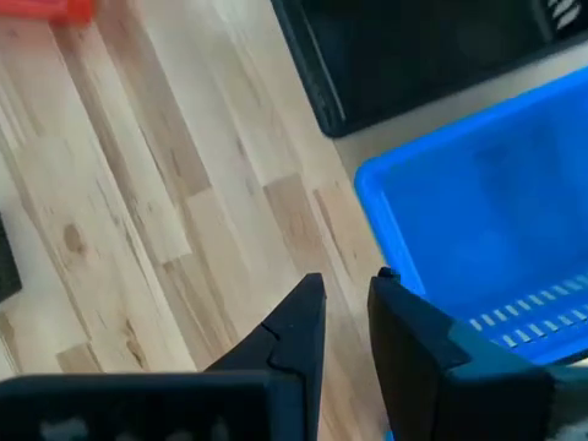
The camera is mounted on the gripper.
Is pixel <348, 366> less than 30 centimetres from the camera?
nope
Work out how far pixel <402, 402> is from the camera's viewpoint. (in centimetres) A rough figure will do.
8 centimetres
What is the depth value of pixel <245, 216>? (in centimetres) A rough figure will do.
39 centimetres
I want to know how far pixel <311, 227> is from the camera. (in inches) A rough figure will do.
15 inches
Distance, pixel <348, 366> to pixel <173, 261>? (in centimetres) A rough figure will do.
20 centimetres
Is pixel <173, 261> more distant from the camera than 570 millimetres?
nope
